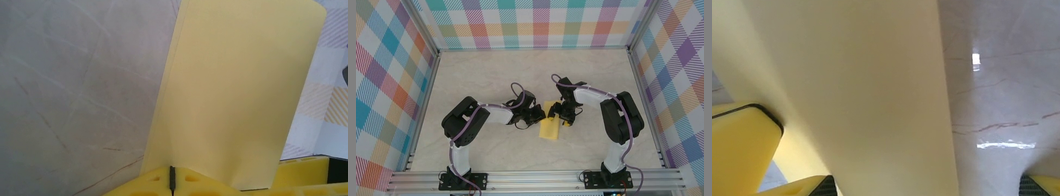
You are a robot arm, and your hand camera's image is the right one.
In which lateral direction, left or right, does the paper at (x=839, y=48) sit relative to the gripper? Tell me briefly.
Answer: Left, that's it.
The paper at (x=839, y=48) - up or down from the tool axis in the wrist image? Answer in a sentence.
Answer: Shift up.
